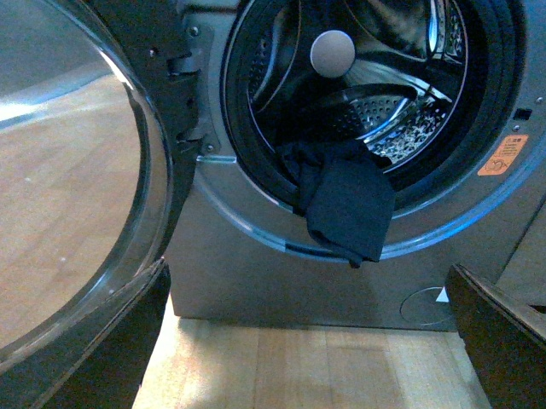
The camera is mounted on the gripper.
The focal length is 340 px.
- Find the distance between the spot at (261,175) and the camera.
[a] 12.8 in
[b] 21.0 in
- [b] 21.0 in
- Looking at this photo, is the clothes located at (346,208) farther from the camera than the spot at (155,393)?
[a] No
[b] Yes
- [a] No
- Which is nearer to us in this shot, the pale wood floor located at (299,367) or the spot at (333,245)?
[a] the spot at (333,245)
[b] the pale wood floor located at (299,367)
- [a] the spot at (333,245)
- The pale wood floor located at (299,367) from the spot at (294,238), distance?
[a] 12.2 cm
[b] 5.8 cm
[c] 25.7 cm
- [c] 25.7 cm
